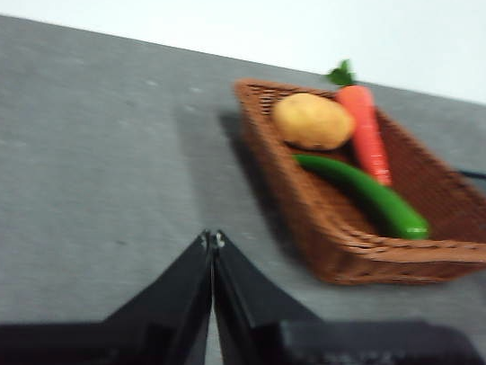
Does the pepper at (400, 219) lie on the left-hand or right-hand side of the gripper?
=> right
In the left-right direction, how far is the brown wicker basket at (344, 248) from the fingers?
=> right 8.5 centimeters
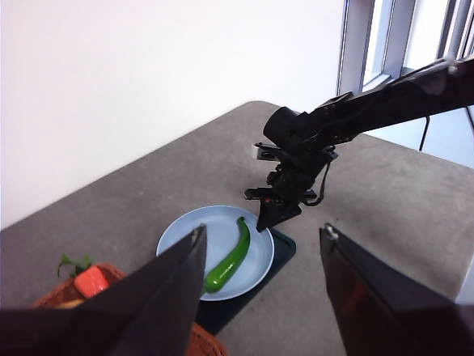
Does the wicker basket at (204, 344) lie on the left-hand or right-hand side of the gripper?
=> left
